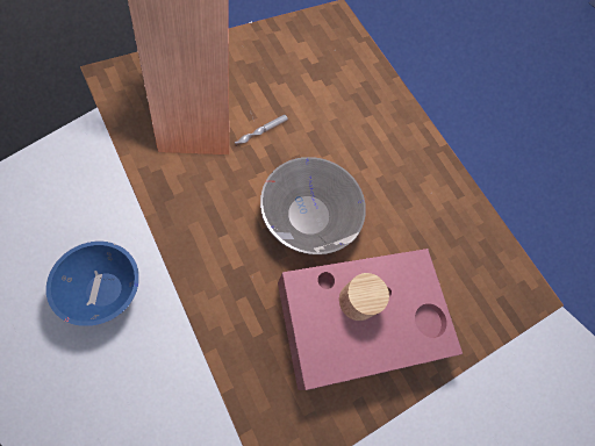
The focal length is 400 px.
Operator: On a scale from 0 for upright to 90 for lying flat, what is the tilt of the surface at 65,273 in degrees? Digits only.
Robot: 27
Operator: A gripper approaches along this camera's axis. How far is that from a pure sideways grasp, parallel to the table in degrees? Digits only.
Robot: 66
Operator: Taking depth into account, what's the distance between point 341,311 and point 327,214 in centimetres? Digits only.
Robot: 14
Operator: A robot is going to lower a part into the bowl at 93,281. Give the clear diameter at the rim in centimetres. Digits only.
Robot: 8
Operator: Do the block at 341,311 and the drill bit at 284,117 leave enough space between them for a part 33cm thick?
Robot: no
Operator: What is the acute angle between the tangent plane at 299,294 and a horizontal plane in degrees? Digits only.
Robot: 0
